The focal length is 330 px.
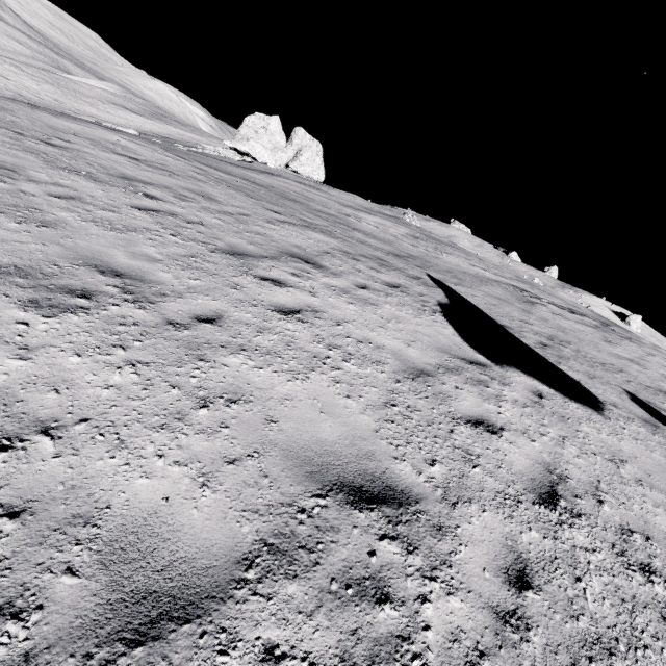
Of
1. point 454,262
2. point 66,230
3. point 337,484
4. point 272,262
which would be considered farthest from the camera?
point 454,262

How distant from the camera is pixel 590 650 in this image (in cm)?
245

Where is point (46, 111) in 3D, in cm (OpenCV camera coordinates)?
(-1034, -797, 1201)

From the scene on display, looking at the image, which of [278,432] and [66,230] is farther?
[66,230]

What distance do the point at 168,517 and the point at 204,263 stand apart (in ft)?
14.2

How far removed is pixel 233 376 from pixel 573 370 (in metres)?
8.55

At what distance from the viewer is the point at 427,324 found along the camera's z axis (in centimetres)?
719

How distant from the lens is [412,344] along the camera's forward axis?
5.96 m

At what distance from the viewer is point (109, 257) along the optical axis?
4.68 m

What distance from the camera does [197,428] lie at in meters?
2.85

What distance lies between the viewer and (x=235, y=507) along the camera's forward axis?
2.40 m

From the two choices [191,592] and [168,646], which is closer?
[168,646]

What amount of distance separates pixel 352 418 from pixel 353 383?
66cm

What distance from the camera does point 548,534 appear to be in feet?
10.8

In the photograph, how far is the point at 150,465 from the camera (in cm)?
244

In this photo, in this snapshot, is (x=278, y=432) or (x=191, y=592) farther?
(x=278, y=432)

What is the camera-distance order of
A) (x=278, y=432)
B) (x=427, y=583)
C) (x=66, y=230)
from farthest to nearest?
(x=66, y=230) → (x=278, y=432) → (x=427, y=583)

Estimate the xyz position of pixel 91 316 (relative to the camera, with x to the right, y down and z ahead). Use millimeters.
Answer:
(-2567, -171, 3533)

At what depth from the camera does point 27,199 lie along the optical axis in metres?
5.28

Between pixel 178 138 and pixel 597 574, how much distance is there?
48.4 m

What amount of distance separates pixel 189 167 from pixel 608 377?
1482cm

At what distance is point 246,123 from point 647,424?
45620 millimetres

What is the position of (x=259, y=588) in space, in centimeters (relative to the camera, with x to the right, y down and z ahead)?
(-45, 157, 204)
